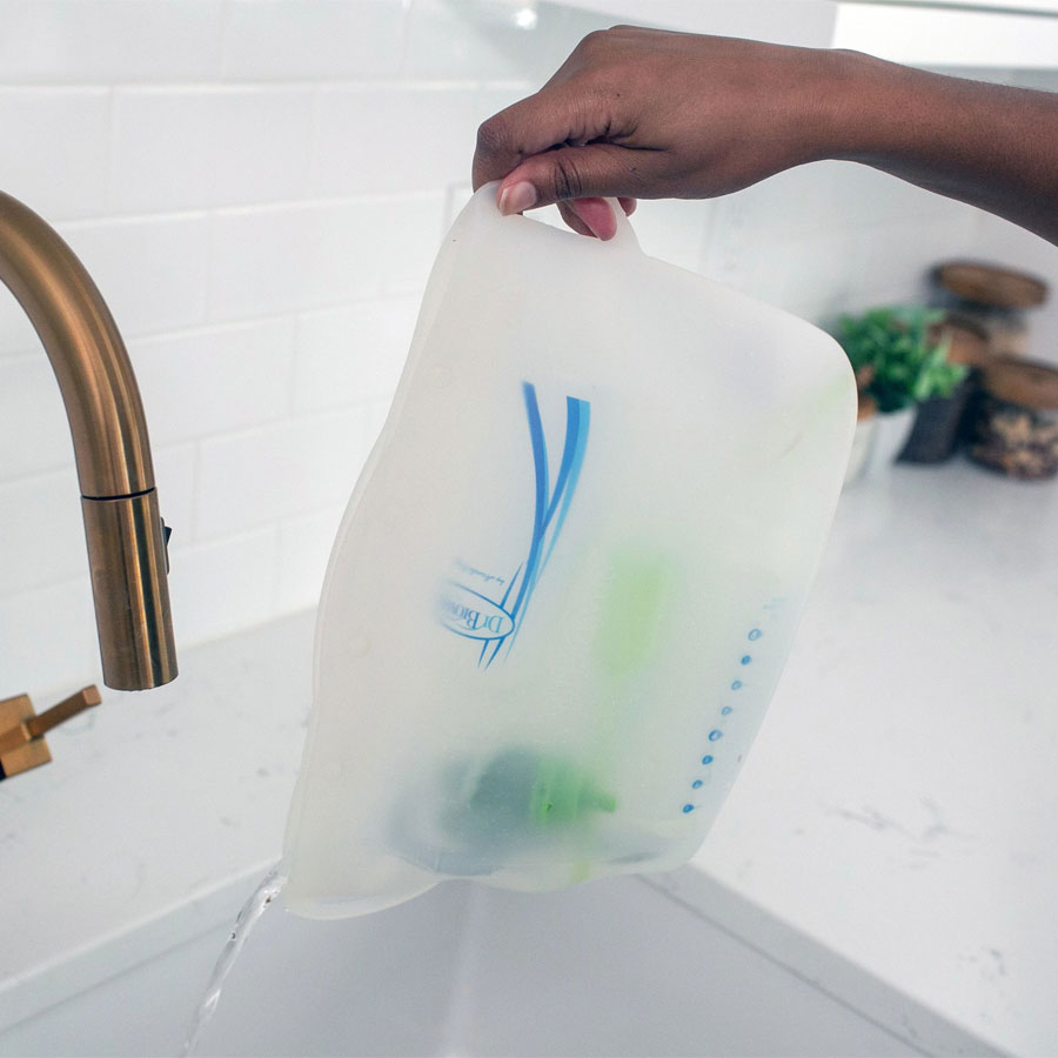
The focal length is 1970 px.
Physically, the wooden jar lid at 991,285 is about 0.3 feet in length.
